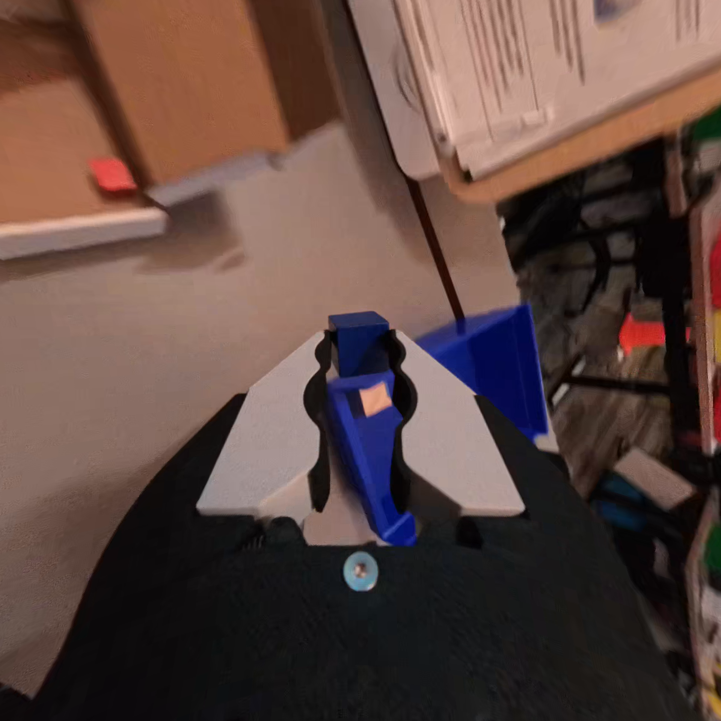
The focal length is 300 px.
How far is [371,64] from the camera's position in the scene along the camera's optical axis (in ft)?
1.188

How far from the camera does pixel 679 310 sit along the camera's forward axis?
4.331 ft

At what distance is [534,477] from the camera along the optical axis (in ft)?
0.227

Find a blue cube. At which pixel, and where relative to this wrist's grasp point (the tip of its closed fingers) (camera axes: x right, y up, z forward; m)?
(360,345), offset (0.000, -0.007, -0.013)

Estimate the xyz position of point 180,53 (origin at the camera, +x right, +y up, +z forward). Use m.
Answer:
(-0.114, 0.195, 0.192)

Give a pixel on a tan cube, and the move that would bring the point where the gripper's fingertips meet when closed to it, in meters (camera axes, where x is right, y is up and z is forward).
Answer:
(372, 402), offset (0.014, -0.063, 0.196)

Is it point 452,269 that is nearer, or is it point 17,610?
point 17,610

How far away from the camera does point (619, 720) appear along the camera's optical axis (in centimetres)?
3.6

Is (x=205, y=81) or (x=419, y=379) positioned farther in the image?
(x=205, y=81)

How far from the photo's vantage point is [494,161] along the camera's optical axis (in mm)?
302

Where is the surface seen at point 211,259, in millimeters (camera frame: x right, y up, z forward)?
(-142, 96, 287)

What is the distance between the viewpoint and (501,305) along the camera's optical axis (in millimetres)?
544

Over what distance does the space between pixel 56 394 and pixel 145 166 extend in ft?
0.604

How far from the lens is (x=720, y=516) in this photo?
231.1 centimetres

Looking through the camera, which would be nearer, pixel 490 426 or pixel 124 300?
pixel 490 426

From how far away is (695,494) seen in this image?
2303 millimetres

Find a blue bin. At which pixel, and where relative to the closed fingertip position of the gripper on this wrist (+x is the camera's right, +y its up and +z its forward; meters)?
[491, 358], offset (0.208, -0.012, 0.326)

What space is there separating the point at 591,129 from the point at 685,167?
4.412 feet

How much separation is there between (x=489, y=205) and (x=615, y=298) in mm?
2972

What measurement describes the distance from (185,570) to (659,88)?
41.5cm
